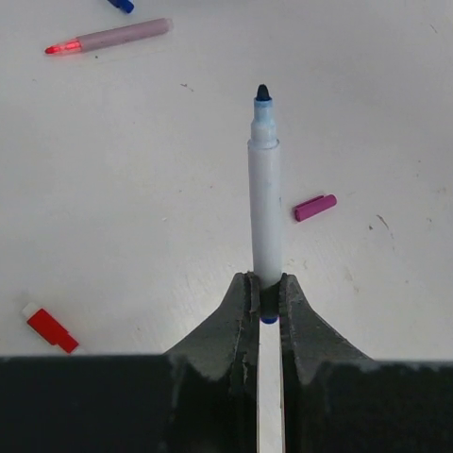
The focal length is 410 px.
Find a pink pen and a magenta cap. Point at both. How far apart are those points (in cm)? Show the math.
Pink pen: at (122, 35), depth ≈ 33.5 cm
Magenta cap: at (316, 205), depth ≈ 35.5 cm
Difference across the image ≈ 21.3 cm
Depth difference = 35.5 − 33.5 = 2.0 cm
Distance = √(difference across the image² + depth difference²) = √(21.3² + 2.0²) = 21.4 cm
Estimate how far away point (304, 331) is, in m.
0.091
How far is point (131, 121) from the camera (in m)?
0.325
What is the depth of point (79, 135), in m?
0.308
